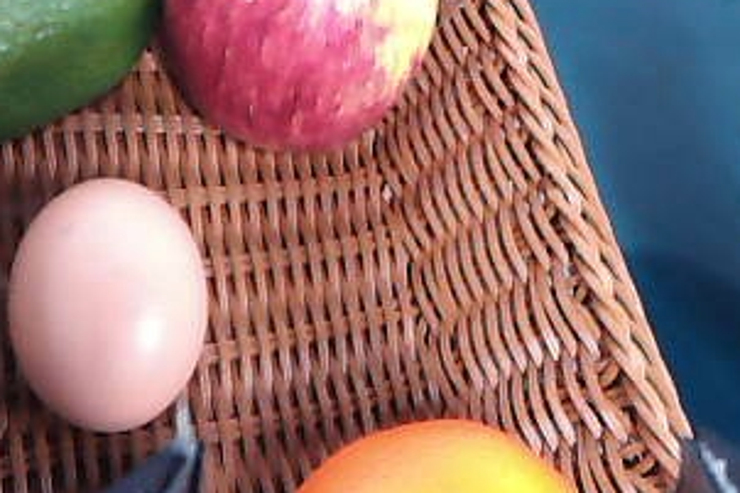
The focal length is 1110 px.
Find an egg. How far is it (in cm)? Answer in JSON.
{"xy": [109, 295], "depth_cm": 24.5}
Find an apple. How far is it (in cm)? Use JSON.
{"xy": [300, 18], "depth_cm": 26.8}
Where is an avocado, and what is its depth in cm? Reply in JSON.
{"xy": [6, 8], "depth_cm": 25.7}
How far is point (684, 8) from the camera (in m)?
0.420
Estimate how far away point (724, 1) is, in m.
0.430
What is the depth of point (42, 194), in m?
0.292
